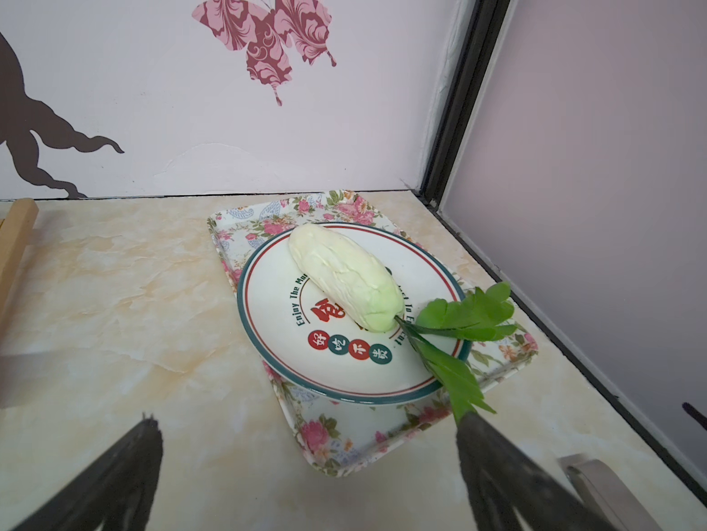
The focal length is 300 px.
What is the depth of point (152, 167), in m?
0.46
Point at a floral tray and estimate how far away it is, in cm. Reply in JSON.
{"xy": [324, 446], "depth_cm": 19.7}
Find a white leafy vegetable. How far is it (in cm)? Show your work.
Pixel: (337, 272)
Endpoints: (295, 228), (395, 316)
Size in the image = √((395 − 295)² + (316 − 228)²) = 133 px
Real size ≈ 12.6 cm
Distance from the camera = focal length × real size ÷ size in the image = 300 × 12.6 ÷ 133 = 28.4 cm
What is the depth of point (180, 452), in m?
0.19
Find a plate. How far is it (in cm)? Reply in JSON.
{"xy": [258, 301], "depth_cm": 26.9}
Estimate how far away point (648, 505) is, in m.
0.18
